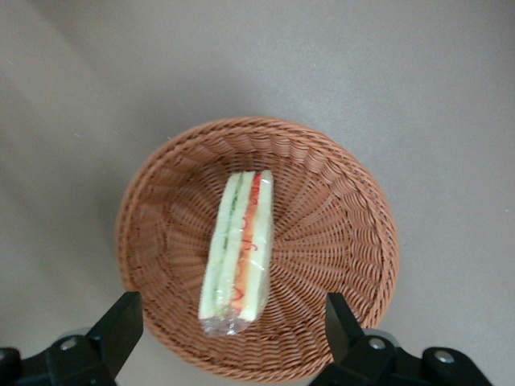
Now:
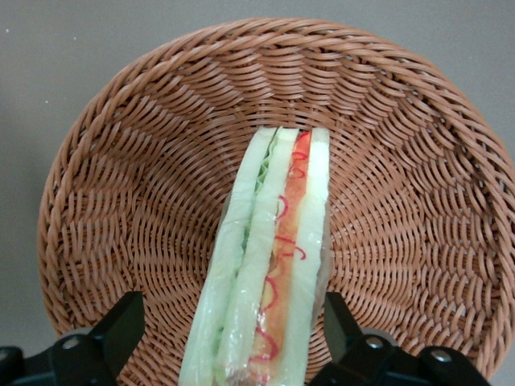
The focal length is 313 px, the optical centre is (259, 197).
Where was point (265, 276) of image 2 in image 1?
[235, 261]
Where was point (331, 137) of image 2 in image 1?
[277, 172]
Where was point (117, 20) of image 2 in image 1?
[139, 118]
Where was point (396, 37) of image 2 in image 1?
[310, 102]
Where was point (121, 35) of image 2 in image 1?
[142, 126]
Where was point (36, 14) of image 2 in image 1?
[92, 122]
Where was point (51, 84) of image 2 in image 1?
[105, 161]
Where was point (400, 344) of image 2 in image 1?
[342, 293]
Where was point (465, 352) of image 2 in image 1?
[373, 291]
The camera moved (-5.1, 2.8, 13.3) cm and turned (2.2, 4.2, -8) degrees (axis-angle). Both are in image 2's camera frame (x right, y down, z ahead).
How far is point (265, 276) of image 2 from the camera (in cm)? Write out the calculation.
Match in image 1: (235, 261)
Lens distortion: small
Corrected for the turn = (235, 261) rotated by (-2.2, -4.2, 8) degrees = (202, 269)
Disparity in x = 202 - 265 = -63 px
Pixels from centre = 202 - 259 = -57 px
Depth = (focal length * move right - pixels from centre * move ahead) / disparity = (313 * (-5.1) - (-57) * 13.3) / (-63) = (-1596.3 - (-758.1)) / (-63) = -838.2 / (-63) = 13.3 cm
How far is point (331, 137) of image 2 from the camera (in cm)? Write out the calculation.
Match in image 1: (277, 172)
Lens distortion: small
Corrected for the turn = (277, 172) rotated by (-2.2, -4.2, 8) degrees = (257, 185)
Disparity in x = 257 - 331 = -74 px
Pixels from centre = 257 - 259 = -2 px
Depth = (focal length * move right - pixels from centre * move ahead) / disparity = (313 * (-5.1) - (-2) * 13.3) / (-74) = (-1596.3 - (-26.6)) / (-74) = -1569.7 / (-74) = 21.2 cm
